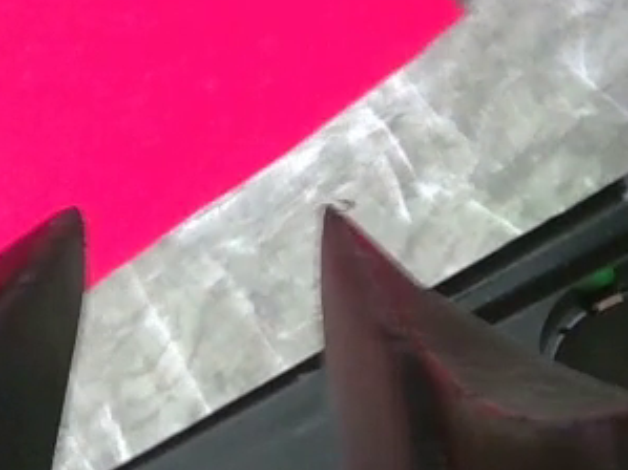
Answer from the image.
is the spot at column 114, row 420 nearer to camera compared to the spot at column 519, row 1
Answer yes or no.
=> no
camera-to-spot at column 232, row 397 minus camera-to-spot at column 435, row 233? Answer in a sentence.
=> The gap is 0.058 m.
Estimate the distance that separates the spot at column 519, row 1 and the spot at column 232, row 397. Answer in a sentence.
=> They're about 0.179 m apart.
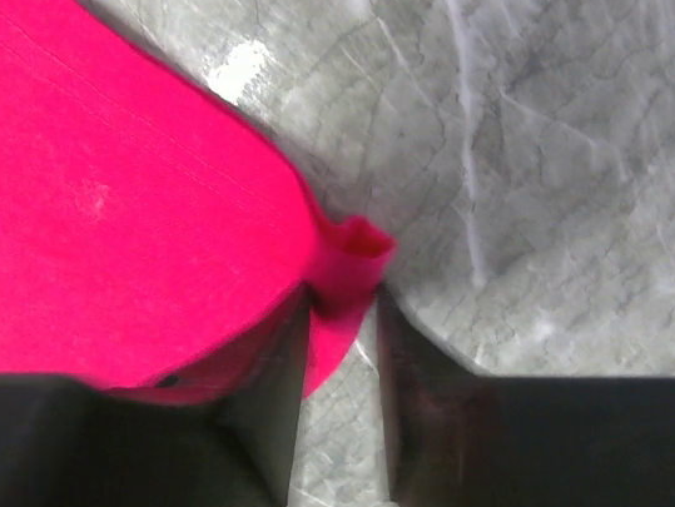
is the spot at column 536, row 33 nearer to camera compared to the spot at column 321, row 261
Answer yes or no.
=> yes
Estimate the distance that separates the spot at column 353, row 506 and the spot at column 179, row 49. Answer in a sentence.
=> They're about 0.184 m apart.
